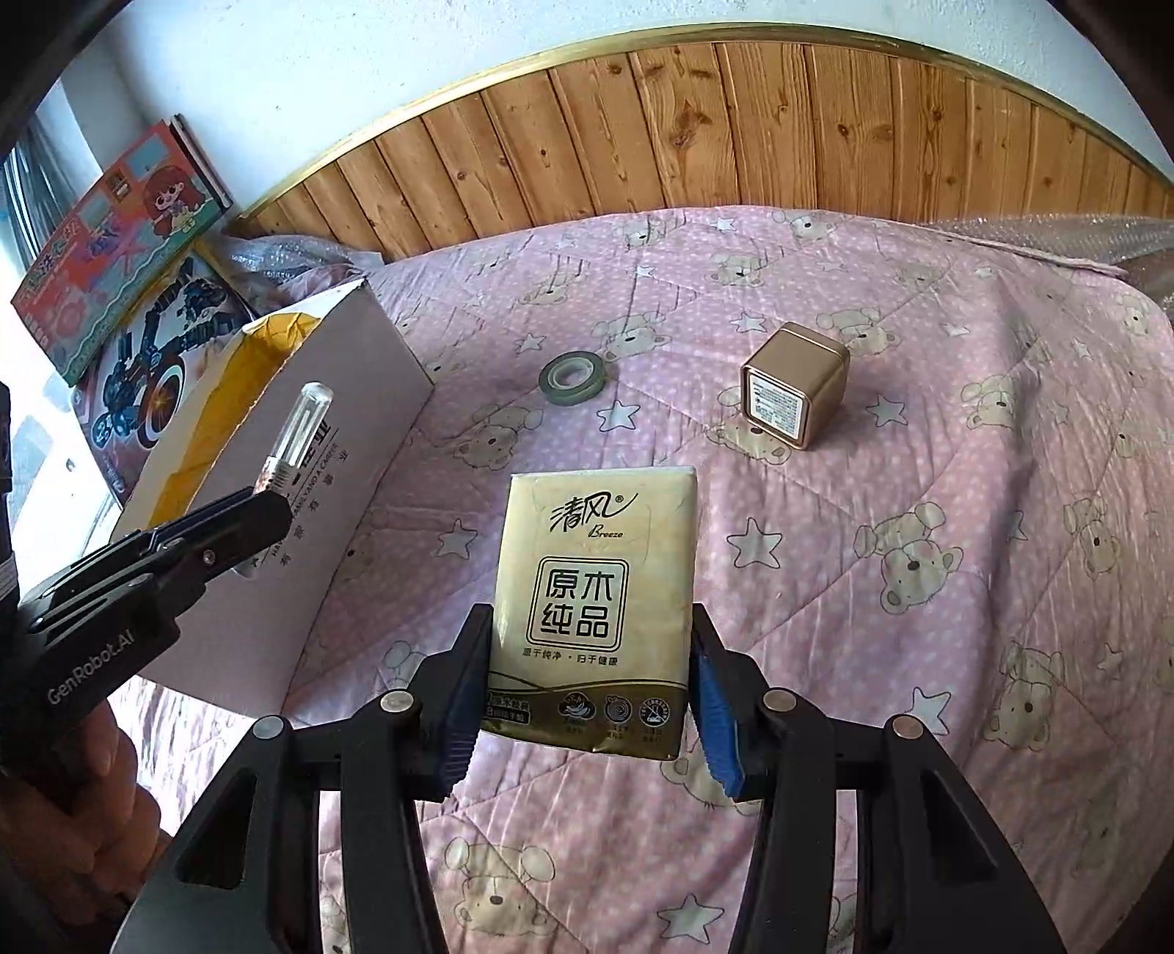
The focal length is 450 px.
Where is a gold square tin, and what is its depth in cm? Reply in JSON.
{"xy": [795, 384], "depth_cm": 21.3}
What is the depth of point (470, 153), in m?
0.439
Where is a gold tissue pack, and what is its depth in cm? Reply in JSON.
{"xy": [595, 588], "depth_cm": 10.6}
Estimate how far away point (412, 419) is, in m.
0.347
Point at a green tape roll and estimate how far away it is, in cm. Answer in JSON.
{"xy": [573, 376], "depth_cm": 32.3}
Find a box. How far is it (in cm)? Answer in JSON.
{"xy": [294, 470], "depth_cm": 14.4}
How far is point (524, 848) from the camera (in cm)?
16.3
